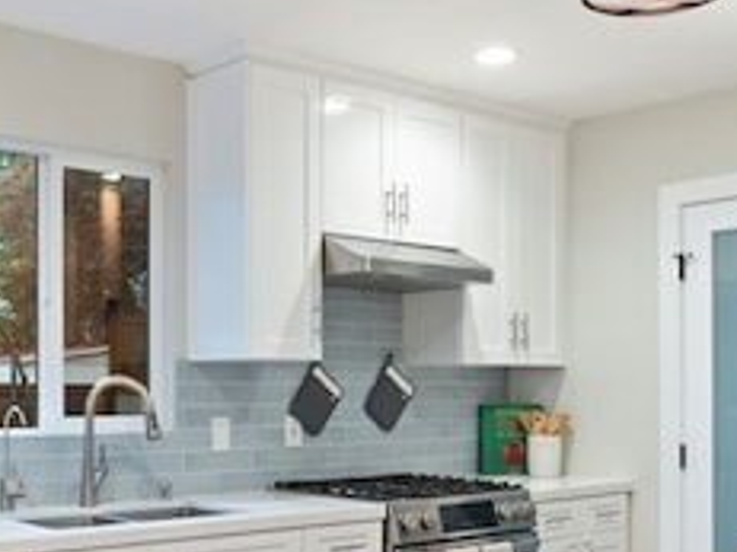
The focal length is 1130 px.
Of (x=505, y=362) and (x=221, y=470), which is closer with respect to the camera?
(x=221, y=470)

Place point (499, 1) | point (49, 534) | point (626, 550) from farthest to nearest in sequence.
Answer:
point (626, 550)
point (499, 1)
point (49, 534)

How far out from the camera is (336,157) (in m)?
4.16

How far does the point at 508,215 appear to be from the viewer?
191 inches

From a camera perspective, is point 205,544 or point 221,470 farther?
point 221,470

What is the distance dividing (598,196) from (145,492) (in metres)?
2.40

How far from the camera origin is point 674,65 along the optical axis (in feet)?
14.4

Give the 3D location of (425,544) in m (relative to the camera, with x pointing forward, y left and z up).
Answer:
(3.78, -0.19, -0.90)

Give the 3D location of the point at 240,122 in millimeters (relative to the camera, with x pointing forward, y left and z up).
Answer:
(3904, 438, 507)

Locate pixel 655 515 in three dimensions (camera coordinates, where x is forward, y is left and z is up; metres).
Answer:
(4.73, -1.15, -0.98)

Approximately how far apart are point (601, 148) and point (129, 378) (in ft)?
7.68

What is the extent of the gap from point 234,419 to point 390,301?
961mm

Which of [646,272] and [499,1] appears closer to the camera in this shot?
[499,1]

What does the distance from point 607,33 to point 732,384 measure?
57.9 inches

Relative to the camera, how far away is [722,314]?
465 cm

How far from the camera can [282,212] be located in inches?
156

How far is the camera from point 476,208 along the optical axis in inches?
186

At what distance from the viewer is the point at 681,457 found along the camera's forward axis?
185 inches

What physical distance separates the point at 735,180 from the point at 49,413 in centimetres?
272

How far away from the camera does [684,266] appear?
4776 mm

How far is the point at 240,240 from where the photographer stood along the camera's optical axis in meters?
3.85

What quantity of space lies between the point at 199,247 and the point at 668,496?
216 cm

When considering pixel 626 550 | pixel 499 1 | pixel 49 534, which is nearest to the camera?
pixel 49 534
